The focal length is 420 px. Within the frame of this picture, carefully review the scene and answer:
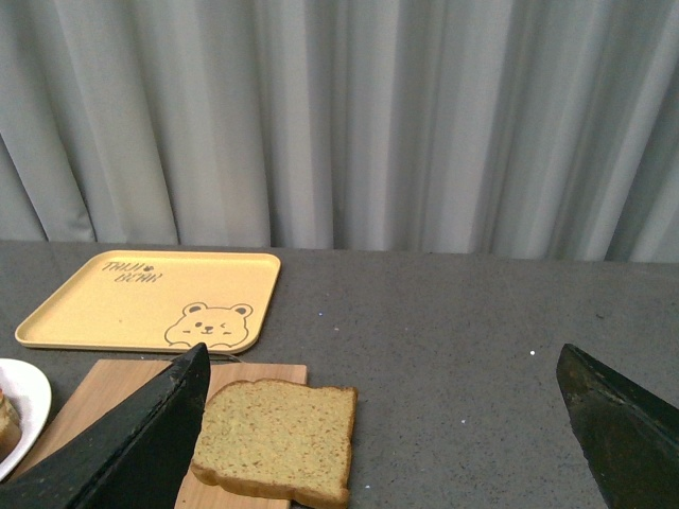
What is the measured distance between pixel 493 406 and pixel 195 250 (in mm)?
528

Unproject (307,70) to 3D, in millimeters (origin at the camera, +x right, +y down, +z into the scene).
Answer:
(-46, -265, 588)

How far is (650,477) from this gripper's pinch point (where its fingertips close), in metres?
0.056

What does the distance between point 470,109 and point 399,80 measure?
0.115 meters

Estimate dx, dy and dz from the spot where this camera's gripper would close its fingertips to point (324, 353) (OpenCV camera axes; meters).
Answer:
(-0.027, 0.091, 0.408)

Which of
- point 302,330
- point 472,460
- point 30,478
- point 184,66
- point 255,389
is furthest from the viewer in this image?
point 184,66

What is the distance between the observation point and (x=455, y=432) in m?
0.411

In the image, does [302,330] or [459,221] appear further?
[459,221]

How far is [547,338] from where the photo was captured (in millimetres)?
529

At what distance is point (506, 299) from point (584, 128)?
0.933ft

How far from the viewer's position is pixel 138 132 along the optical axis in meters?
0.633

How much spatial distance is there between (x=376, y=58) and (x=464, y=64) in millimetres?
125

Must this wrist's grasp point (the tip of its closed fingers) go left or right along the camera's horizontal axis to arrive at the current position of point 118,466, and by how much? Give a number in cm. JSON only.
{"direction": "left", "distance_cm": 4.3}

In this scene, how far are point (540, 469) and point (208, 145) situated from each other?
58.9 centimetres

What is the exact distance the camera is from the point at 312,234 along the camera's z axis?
0.723m

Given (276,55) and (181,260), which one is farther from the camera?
(181,260)

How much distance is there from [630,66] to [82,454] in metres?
0.748

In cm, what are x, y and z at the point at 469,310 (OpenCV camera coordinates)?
(17.8, 7.0, 58.1)

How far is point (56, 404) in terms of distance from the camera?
44.3 cm

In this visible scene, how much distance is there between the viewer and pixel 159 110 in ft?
2.109

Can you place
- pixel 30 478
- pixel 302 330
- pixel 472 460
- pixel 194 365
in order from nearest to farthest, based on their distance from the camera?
pixel 30 478 → pixel 194 365 → pixel 472 460 → pixel 302 330

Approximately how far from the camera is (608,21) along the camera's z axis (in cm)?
54.8

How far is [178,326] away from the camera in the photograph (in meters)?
0.548

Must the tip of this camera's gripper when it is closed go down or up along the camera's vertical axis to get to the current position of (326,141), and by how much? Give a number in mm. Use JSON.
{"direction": "up", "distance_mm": 206}

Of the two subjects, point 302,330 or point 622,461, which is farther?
point 302,330

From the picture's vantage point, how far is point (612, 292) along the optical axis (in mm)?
621

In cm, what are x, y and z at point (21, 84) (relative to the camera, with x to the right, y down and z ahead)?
(-46.2, -25.5, 60.8)
